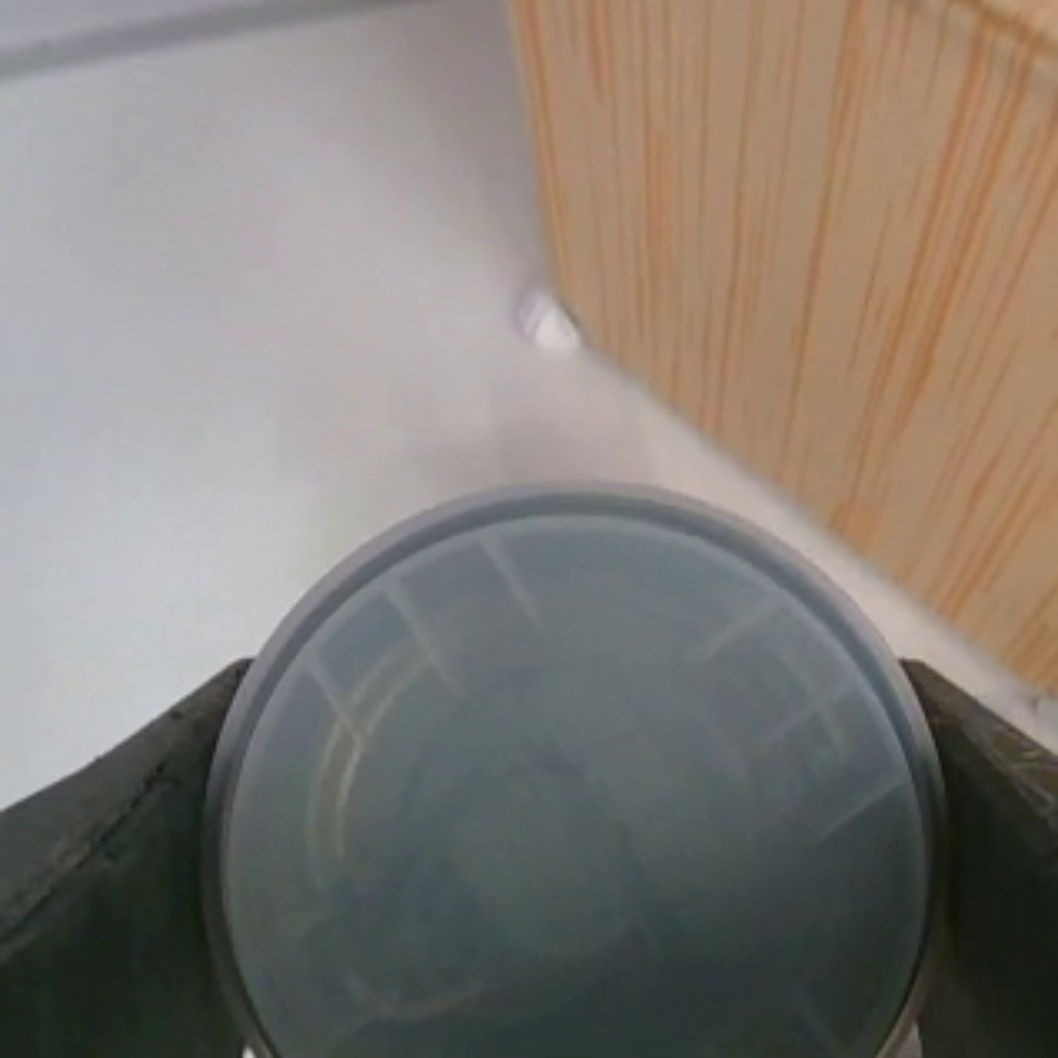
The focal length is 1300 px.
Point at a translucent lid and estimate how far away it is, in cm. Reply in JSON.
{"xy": [580, 783], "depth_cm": 11.5}
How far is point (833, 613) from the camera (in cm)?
11.7
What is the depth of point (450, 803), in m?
0.115
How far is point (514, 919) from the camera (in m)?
0.114
